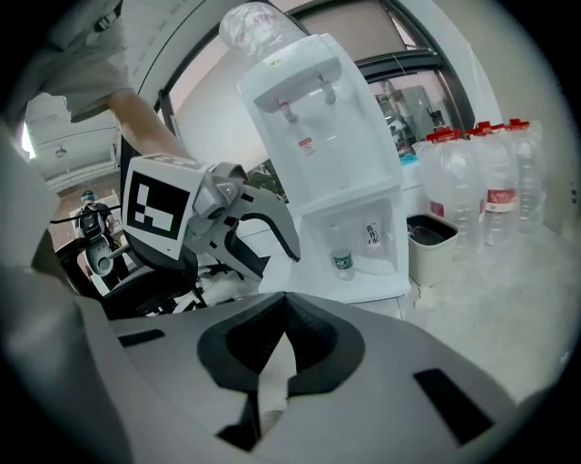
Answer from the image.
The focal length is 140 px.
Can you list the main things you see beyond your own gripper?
Water dispenser, bottles, bin, another gripper, windows
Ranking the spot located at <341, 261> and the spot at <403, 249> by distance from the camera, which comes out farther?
the spot located at <341, 261>
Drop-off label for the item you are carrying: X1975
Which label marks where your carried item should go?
X1975
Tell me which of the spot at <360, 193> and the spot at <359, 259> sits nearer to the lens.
the spot at <360, 193>
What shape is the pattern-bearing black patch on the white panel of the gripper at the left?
The black patch is square.
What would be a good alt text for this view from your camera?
A fisheye view of a hand-held gripper near a white water dispenser, with large clear bottles standing to the right.
